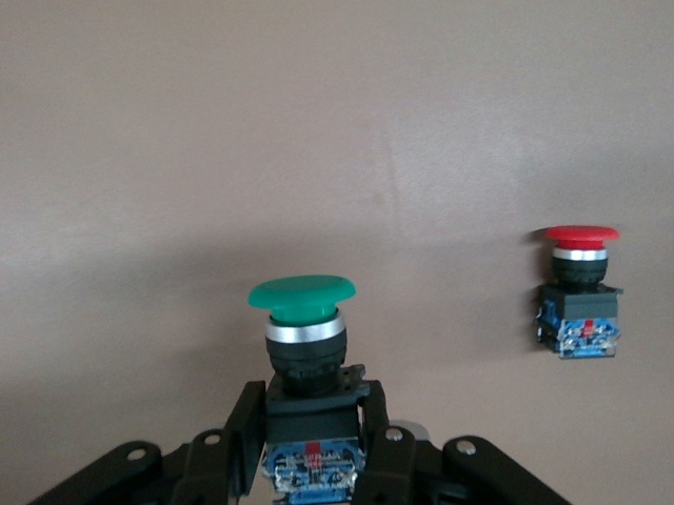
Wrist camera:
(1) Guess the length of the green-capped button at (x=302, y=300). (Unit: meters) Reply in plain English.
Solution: In real life, the green-capped button at (x=302, y=300) is about 0.034 m long.
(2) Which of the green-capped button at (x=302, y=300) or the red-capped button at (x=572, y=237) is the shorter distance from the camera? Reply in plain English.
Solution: Of the green-capped button at (x=302, y=300) and the red-capped button at (x=572, y=237), the camera is closer to the green-capped button.
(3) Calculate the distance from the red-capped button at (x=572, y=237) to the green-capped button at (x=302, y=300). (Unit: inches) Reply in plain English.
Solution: The vector from the red-capped button at (x=572, y=237) to the green-capped button at (x=302, y=300) has a length of 6.9 in.
